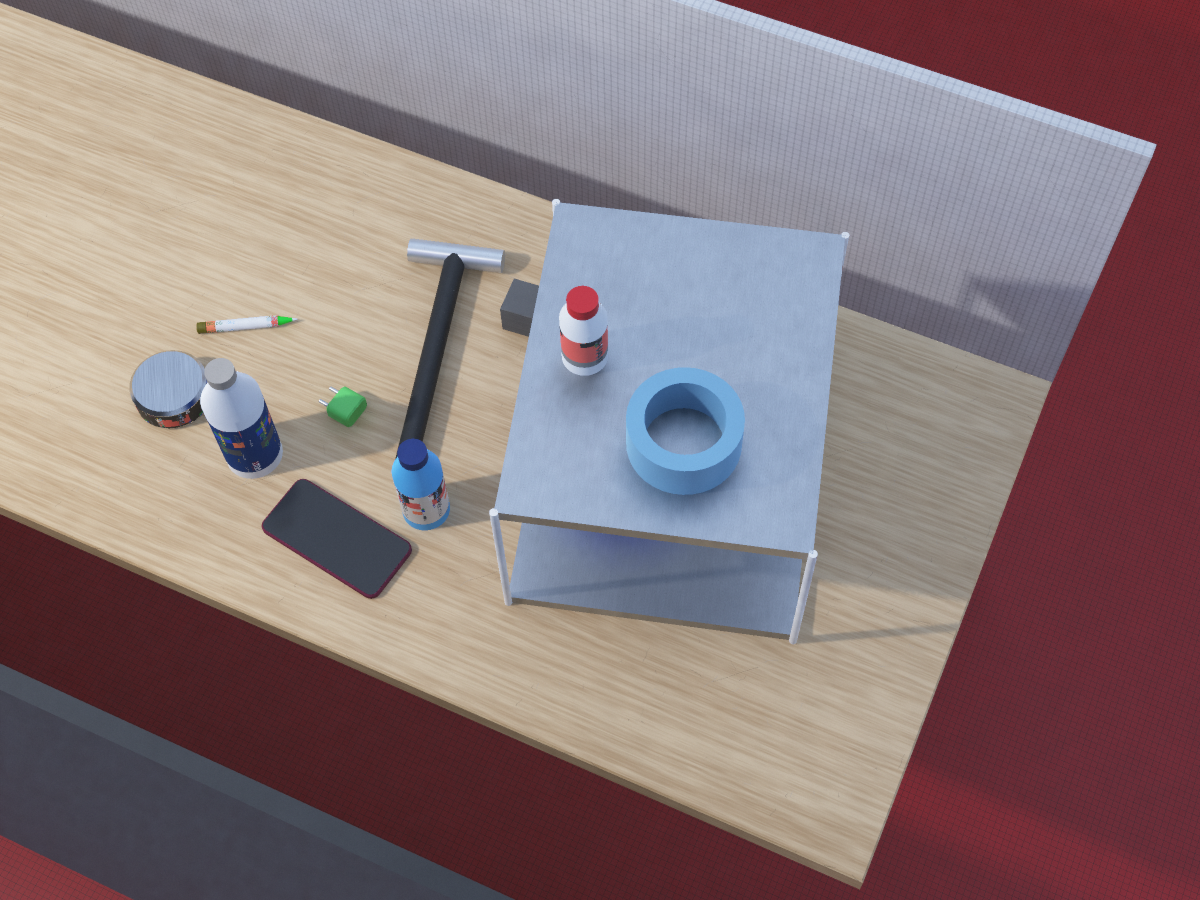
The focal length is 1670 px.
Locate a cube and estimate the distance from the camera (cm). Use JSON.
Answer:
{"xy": [519, 307], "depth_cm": 186.5}

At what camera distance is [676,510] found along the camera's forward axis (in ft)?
5.095

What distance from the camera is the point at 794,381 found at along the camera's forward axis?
1.616m

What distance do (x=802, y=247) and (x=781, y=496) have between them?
0.283 metres

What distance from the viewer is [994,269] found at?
2.086 m

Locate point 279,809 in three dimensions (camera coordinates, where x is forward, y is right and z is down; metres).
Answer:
(1.371, -0.263, 0.295)

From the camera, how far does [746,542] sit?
5.041 feet

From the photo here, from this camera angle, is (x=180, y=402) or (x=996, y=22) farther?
(x=996, y=22)

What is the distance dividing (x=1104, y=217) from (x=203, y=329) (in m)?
1.038

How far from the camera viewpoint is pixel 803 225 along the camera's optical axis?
217.9 centimetres

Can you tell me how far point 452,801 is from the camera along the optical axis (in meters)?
2.578

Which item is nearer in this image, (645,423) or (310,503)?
(645,423)

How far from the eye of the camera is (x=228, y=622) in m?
2.724

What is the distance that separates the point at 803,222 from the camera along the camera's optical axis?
7.130ft

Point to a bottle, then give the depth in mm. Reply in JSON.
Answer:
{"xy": [583, 332], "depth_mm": 1558}

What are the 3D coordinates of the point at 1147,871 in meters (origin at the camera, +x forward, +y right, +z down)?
(2.511, 0.823, 0.633)

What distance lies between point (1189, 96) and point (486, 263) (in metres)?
1.856

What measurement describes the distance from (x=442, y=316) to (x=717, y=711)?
0.546 meters
